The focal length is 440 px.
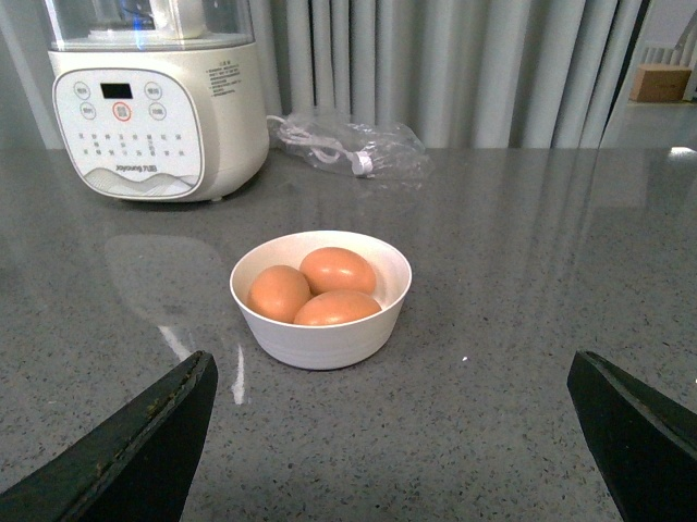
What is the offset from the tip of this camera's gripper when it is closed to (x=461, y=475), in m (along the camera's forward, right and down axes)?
(0.112, 0.047, 0.081)

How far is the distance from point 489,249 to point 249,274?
0.761ft

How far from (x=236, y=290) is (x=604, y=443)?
23.0cm

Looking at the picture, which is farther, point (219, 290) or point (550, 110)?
point (550, 110)

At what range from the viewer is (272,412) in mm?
248

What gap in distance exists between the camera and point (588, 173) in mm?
601

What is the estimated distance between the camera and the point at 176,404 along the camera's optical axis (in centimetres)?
8.0

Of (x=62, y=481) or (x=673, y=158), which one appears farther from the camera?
(x=673, y=158)

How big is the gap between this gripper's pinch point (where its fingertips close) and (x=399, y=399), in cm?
16.5

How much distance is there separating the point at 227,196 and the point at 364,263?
0.963 ft

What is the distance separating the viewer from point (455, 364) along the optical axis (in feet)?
0.914

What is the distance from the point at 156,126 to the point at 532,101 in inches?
23.04

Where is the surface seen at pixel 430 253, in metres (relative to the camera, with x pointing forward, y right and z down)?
(0.407, 0.076, -0.012)

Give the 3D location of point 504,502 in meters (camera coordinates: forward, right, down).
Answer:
(0.200, 0.072, 0.110)

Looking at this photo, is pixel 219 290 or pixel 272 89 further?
pixel 272 89

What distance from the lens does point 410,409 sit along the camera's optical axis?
9.75 inches

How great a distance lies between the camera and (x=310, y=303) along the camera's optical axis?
0.878 feet

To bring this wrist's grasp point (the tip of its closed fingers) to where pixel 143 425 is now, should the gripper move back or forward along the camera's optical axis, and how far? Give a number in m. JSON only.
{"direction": "back", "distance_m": 0.028}

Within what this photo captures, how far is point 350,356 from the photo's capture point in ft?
0.870

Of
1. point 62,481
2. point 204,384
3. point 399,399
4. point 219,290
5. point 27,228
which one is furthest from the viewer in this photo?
point 27,228

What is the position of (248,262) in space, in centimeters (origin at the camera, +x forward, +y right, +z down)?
(30.5, -7.1, -0.3)

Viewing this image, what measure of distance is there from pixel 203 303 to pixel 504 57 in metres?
0.594

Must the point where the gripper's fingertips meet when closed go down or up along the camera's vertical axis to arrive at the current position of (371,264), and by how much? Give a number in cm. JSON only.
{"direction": "up", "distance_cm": 2.4}

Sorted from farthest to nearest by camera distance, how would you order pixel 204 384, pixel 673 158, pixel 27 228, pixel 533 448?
pixel 673 158 > pixel 27 228 > pixel 533 448 > pixel 204 384

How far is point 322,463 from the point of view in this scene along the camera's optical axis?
0.720 ft

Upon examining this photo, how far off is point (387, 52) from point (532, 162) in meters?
0.275

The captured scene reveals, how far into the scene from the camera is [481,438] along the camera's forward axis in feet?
0.754
